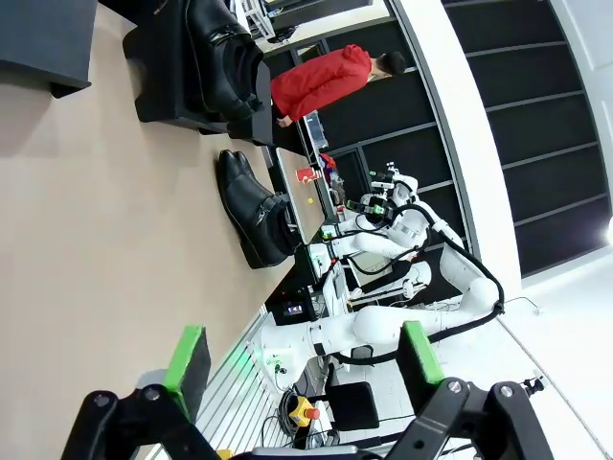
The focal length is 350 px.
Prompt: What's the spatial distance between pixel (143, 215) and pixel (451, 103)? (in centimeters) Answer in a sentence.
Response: In the real scene, pixel (143, 215) and pixel (451, 103) are separated by 479.0cm, point to point.

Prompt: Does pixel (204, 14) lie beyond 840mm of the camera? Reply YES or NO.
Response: NO

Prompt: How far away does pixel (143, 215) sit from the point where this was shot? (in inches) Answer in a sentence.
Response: From where the picture was taken, pixel (143, 215) is about 16.8in away.

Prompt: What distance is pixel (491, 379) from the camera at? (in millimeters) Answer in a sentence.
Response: Along the camera's viewing axis, pixel (491, 379) is 3058mm out.

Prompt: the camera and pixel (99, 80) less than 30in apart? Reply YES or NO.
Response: YES

